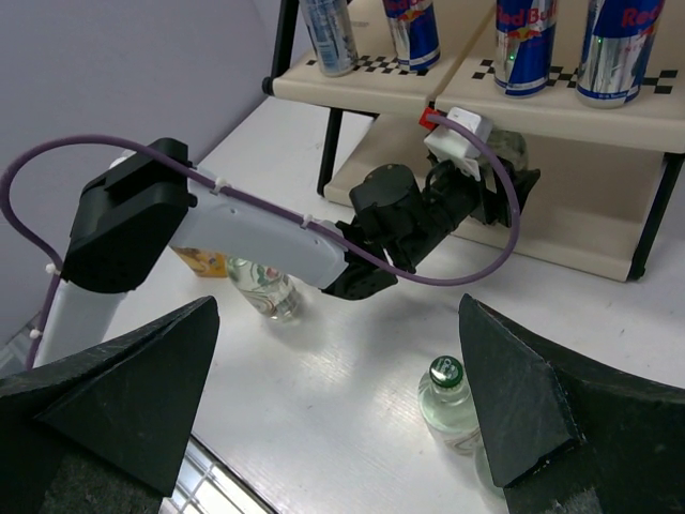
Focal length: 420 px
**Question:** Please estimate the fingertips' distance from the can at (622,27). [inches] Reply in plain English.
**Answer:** Measured at the fingertips, my distance to the can at (622,27) is 13.4in.

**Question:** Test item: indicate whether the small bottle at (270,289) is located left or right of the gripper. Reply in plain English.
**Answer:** Compared with the jaws, the small bottle at (270,289) is off to the left.

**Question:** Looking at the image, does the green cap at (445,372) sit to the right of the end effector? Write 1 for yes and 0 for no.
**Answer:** 1

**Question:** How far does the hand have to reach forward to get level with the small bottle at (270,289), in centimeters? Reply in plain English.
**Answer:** Moving straight along its axis, the tool tip reaches the level of the small bottle at (270,289) after 23.8cm.

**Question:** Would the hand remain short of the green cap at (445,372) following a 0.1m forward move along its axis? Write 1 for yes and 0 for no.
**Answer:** 0

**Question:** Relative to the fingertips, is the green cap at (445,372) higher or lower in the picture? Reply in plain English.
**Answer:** In the picture, the green cap at (445,372) appears lower than the fingertips.

